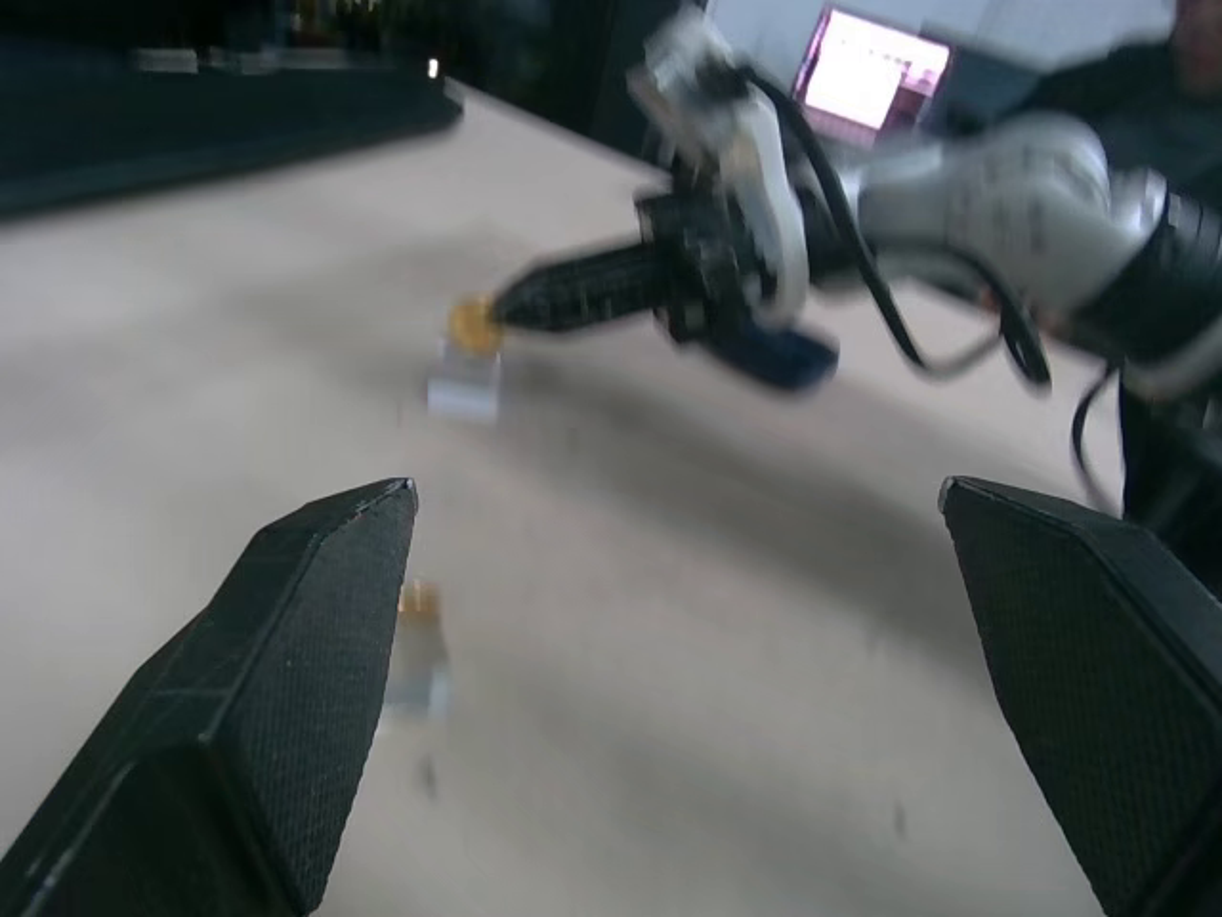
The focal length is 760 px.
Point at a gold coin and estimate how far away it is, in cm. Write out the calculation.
Location: (472, 333)
Edge pixels: (475, 298), (475, 352)
Apparent size = 352 − 298 = 54 px
Real size ≈ 2.3 cm
Distance from the camera = focal length × real size / apparent size = 760 × 2.3 / 54 = 32.4 cm
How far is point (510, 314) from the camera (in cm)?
30.1
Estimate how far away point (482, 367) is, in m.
0.31
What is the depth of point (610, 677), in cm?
22.2
